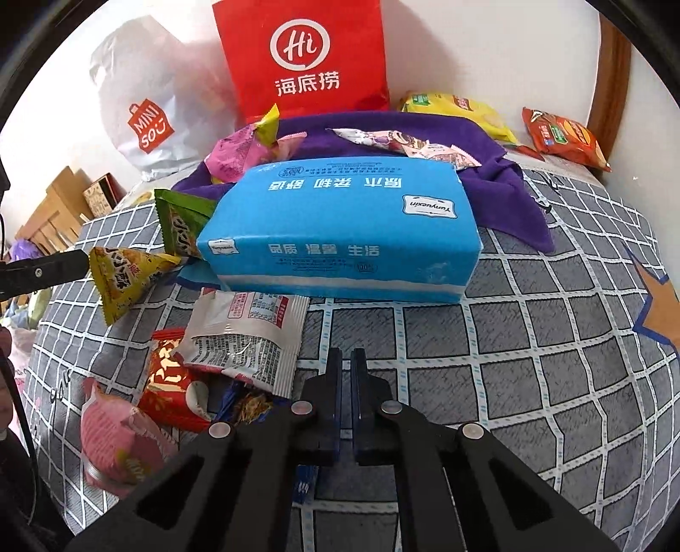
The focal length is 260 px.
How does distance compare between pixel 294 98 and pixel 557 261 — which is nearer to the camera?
pixel 557 261

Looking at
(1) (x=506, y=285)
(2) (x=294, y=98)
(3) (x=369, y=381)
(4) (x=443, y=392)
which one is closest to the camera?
(3) (x=369, y=381)

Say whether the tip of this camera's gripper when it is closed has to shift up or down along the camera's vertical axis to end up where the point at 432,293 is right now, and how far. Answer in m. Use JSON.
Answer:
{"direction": "up", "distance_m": 0.035}

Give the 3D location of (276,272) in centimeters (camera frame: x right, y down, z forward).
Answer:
(-4.0, -1.0, 14.6)

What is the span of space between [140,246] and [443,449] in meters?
0.325

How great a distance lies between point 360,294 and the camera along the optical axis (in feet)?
0.512

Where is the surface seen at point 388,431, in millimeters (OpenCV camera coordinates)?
(13, 42, 70)

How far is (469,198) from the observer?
17.8cm

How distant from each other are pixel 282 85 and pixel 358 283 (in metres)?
0.339

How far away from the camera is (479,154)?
0.236 meters

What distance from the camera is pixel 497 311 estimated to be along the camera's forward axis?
0.477ft

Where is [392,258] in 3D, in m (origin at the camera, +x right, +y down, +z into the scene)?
(0.023, -0.015, 0.124)

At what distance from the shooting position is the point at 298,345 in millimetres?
148

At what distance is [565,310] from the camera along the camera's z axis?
0.136m

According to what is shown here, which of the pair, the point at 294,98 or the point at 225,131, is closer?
the point at 294,98

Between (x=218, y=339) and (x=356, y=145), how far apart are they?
268mm

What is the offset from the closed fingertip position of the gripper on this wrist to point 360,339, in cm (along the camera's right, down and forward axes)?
(0.7, -0.8, 1.7)

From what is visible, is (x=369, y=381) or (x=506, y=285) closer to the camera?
(x=369, y=381)

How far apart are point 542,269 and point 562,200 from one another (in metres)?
0.137

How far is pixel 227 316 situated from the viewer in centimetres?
14.1

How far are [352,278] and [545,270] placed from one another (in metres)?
0.152

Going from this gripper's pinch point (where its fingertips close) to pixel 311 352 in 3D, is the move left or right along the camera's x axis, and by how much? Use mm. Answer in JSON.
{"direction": "left", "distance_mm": 20}

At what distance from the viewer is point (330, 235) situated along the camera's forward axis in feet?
0.397

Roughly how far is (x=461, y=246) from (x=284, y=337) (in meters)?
0.104

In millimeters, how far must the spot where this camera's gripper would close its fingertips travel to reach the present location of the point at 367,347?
18

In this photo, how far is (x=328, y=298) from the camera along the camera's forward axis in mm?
167

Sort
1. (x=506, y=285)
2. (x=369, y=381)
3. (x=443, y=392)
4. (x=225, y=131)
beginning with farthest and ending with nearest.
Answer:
1. (x=225, y=131)
2. (x=506, y=285)
3. (x=443, y=392)
4. (x=369, y=381)
